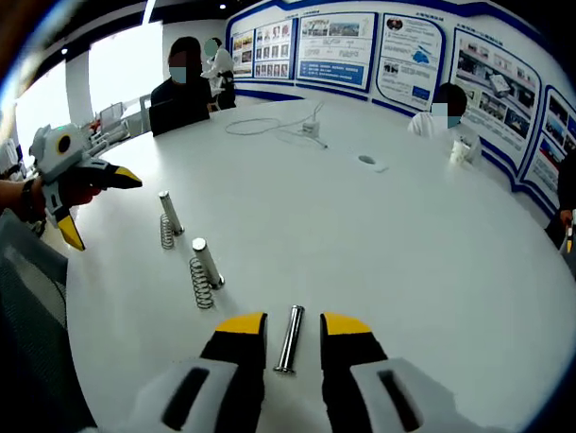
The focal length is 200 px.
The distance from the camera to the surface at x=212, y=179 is 31.7 centimeters.
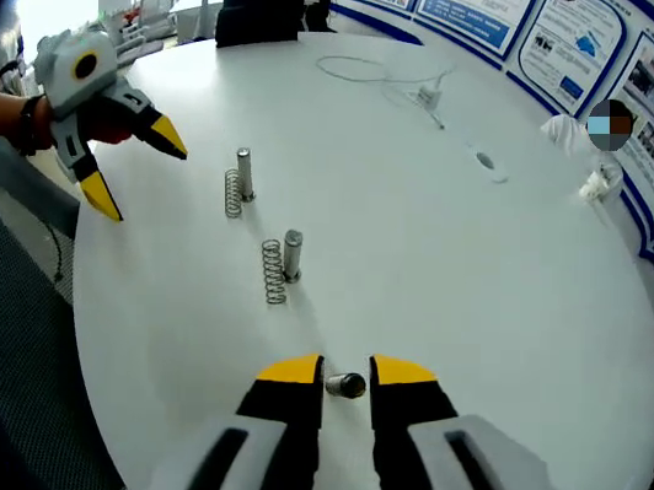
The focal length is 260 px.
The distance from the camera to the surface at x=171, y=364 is 15.8 centimeters.
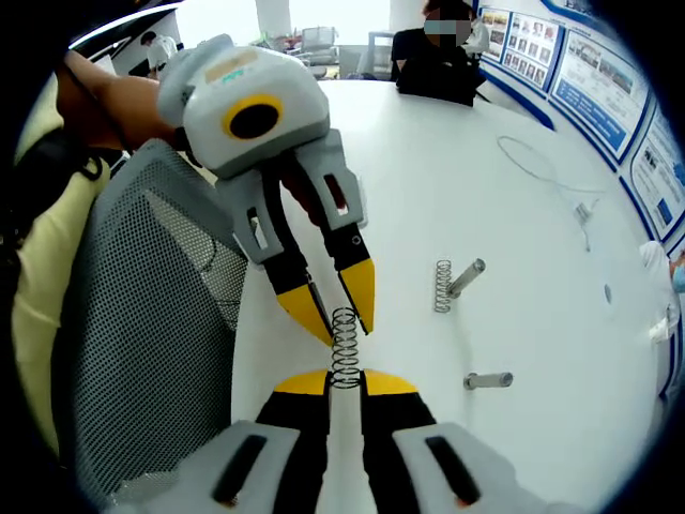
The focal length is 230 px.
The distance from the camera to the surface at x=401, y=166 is 30.1 centimeters.
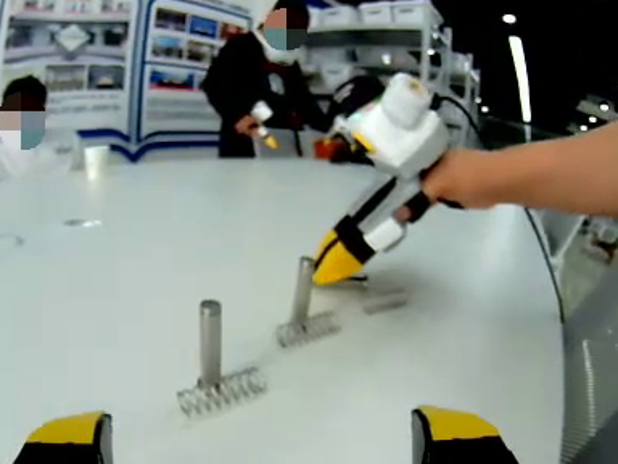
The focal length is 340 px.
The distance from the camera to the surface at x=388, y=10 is 217.3 centimeters.
